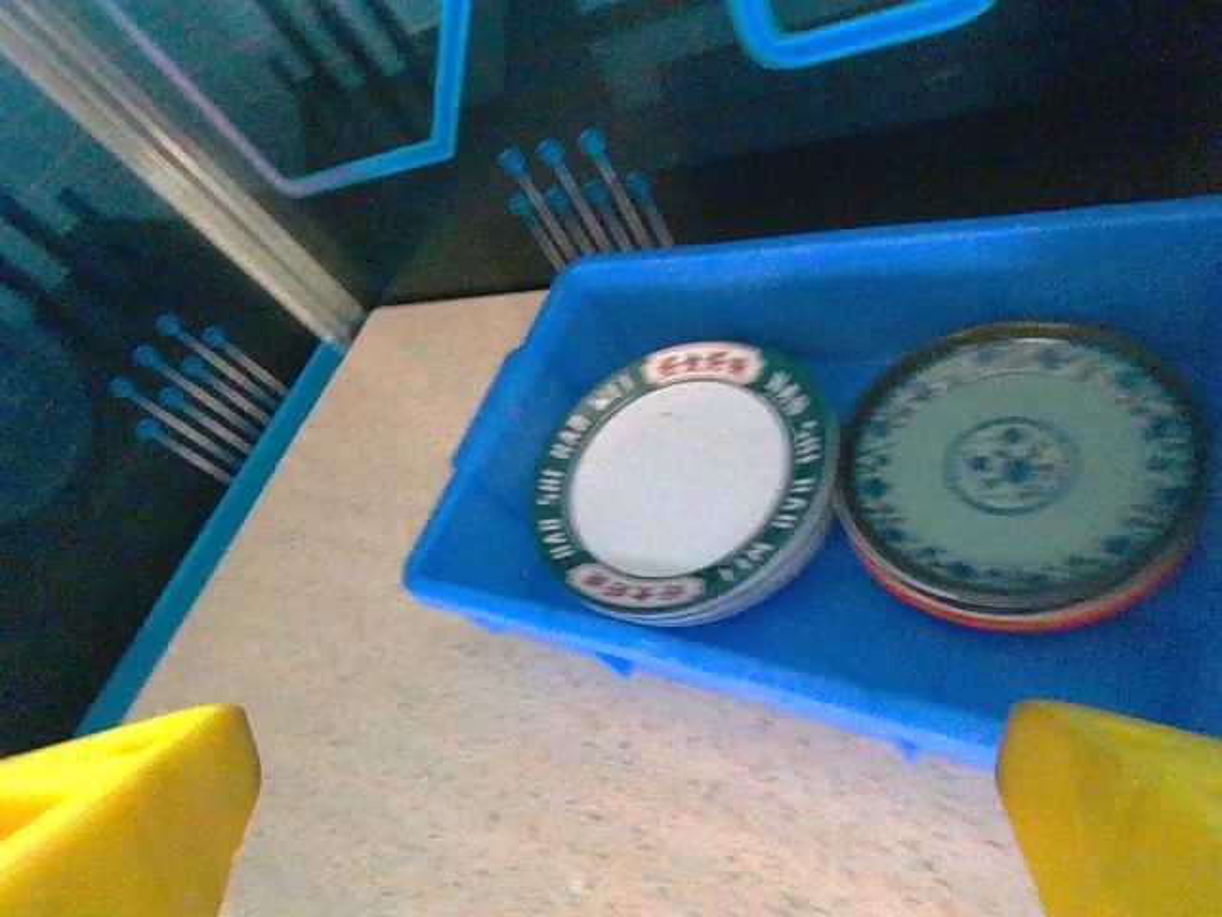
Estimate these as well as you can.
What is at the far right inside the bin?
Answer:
A stack of round patterned dishes
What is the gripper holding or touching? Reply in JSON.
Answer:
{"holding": null, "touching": null}
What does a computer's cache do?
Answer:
It keeps frequently used data close at hand so it can be accessed faster.
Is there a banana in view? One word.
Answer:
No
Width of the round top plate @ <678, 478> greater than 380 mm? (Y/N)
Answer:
N
